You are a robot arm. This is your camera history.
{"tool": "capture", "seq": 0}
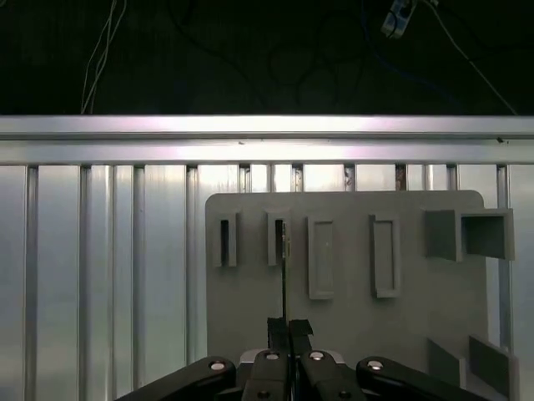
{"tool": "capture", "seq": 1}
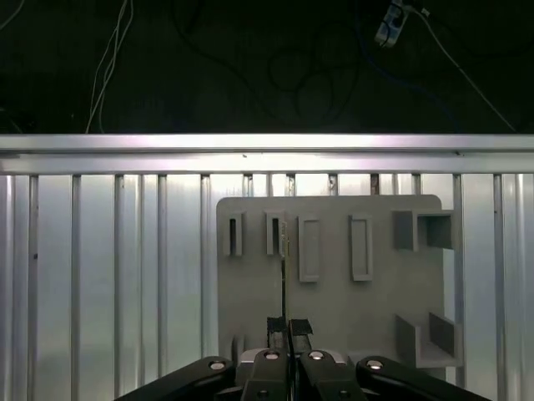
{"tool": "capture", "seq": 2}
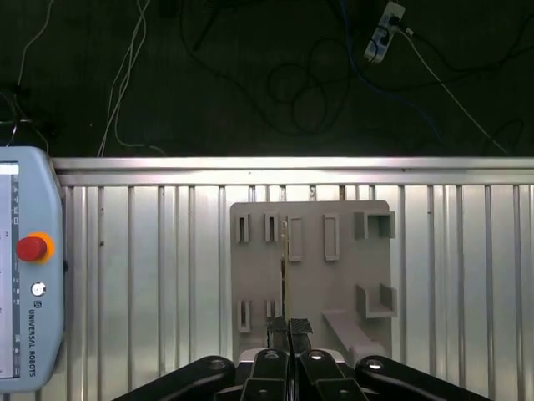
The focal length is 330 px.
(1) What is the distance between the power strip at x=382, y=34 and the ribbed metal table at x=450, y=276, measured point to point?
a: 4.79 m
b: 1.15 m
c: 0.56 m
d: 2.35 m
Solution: b: 1.15 m
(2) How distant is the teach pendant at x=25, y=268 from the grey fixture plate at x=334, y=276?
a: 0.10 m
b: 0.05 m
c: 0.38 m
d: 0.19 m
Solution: c: 0.38 m
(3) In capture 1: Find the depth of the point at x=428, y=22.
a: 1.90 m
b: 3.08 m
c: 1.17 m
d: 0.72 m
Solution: c: 1.17 m
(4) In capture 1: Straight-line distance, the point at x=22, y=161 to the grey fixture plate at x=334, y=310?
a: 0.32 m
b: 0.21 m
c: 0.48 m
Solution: a: 0.32 m
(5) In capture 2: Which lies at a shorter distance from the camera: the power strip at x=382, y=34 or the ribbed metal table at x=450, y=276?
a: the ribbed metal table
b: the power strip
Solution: a: the ribbed metal table
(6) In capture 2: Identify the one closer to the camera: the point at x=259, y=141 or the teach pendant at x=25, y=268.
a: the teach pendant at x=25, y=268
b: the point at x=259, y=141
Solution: a: the teach pendant at x=25, y=268
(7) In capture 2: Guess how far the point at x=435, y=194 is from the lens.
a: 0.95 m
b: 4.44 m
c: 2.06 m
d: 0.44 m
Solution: d: 0.44 m
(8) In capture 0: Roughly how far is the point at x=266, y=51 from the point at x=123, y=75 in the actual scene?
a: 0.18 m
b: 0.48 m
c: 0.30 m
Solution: b: 0.48 m
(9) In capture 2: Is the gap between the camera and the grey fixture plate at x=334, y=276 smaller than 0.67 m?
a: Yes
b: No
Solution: a: Yes
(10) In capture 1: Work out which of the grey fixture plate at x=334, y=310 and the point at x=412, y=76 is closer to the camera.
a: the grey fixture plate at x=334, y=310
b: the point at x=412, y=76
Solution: a: the grey fixture plate at x=334, y=310
